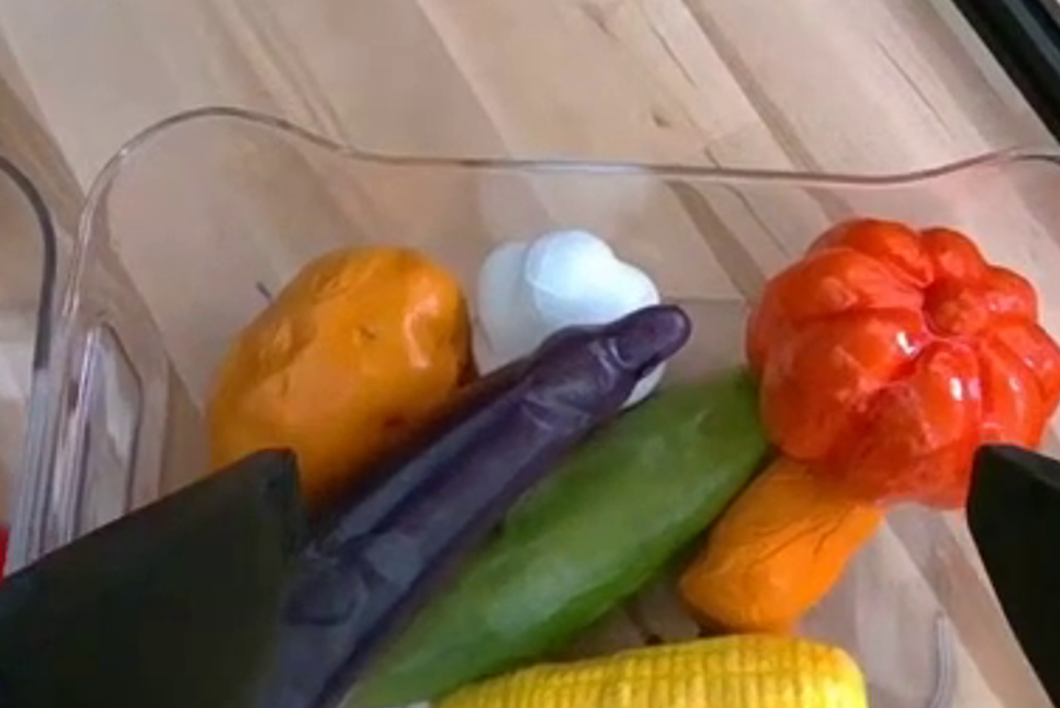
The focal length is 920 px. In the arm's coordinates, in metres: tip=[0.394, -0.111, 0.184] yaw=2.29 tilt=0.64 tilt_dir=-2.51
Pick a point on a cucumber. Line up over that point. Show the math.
Cucumber: at (596, 528)
Going straight down, the gripper lands at: (570, 550)
Offset right in the picture: about 0.007 m
Offset up in the picture: about 0.006 m
Picture right, in the arm's axes = (cos(yaw), sin(yaw)) = (cos(2.29), sin(2.29)) = (-0.659, 0.752)
Picture up, in the arm's axes = (-sin(yaw), cos(yaw)) = (-0.752, -0.659)
Move = offset right * picture right + offset up * picture up = 0.007 * (-0.659, 0.752) + 0.006 * (-0.752, -0.659) = (-0.009, 0.001) m
Target = tip + move = (0.394, -0.111) + (-0.009, 0.001) = (0.385, -0.110) m
Distance to move = sqrt((-0.009)^2 + 0.001^2) = 0.009 m
Lined up already (within 0.02 m)? 0.009 < 0.02, so yes
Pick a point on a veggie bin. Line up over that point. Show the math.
Veggie bin: at (232, 196)
Going straight down, the gripper lands at: (570, 550)
Offset right in the picture: about -0.114 m
Offset up in the picture: about 0.119 m
Picture right, in the arm's axes = (cos(yaw), sin(yaw)) = (cos(2.29), sin(2.29)) = (-0.659, 0.752)
Picture up, in the arm's axes = (-sin(yaw), cos(yaw)) = (-0.752, -0.659)
Move = offset right * picture right + offset up * picture up = -0.114 * (-0.659, 0.752) + 0.119 * (-0.752, -0.659) = (-0.014, -0.164) m
Target = tip + move = (0.394, -0.111) + (-0.014, -0.164) = (0.380, -0.275) m
Distance to move = sqrt((-0.014)^2 + (-0.164)^2) = 0.165 m
Lined up already (within 0.02 m)? 0.165 >= 0.02, so no
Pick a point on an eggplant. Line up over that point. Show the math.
Eggplant: at (390, 542)
Going straight down, the gripper lands at: (570, 550)
Offset right in the picture: about -0.045 m
Offset up in the picture: about -0.001 m
Picture right, in the arm's axes = (cos(yaw), sin(yaw)) = (cos(2.29), sin(2.29)) = (-0.659, 0.752)
Picture up, in the arm's axes = (-sin(yaw), cos(yaw)) = (-0.752, -0.659)
Move = offset right * picture right + offset up * picture up = -0.045 * (-0.659, 0.752) + (-0.001) * (-0.752, -0.659) = (0.030, -0.033) m
Target = tip + move = (0.394, -0.111) + (0.030, -0.033) = (0.424, -0.144) m
Distance to move = sqrt(0.030^2 + (-0.033)^2) = 0.045 m
Lined up already (within 0.02 m)? 0.045 >= 0.02, so no
